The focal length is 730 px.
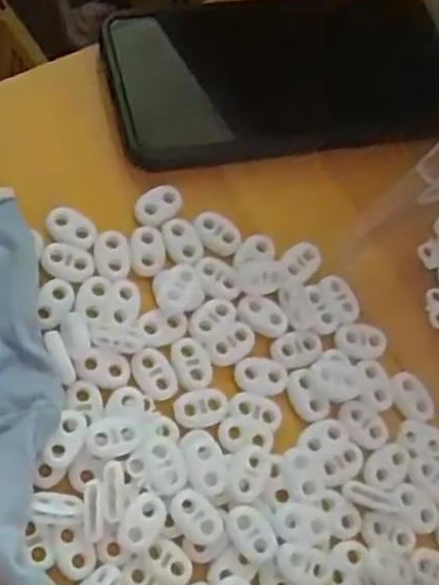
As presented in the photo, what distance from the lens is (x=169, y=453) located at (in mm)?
282

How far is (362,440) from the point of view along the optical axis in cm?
31.2

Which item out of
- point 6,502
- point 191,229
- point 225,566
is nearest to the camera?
point 6,502

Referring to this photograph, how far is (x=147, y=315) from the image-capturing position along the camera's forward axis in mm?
305

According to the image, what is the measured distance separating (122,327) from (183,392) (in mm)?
36

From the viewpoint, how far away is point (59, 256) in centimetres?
30.4

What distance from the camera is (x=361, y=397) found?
317mm

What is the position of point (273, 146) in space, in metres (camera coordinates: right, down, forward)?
(0.024, -0.068, 0.352)

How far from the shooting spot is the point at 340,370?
0.31 meters

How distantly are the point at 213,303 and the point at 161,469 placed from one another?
2.95 inches

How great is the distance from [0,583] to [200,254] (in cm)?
15.5

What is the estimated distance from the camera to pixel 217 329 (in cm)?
31.0

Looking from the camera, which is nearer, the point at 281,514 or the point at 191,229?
the point at 281,514

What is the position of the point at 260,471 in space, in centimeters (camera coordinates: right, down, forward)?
(1.6, 7.1, 29.1)

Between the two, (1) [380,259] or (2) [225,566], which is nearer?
(2) [225,566]

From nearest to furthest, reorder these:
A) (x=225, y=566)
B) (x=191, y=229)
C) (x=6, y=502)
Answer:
(x=6, y=502), (x=225, y=566), (x=191, y=229)

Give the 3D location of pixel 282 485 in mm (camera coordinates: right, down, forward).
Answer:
(25, 77, 294)

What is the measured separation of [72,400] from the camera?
28.5cm

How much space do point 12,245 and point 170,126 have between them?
0.09 metres

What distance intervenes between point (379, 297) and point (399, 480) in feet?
0.26

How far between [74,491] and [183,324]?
0.268ft

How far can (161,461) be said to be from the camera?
28.1cm
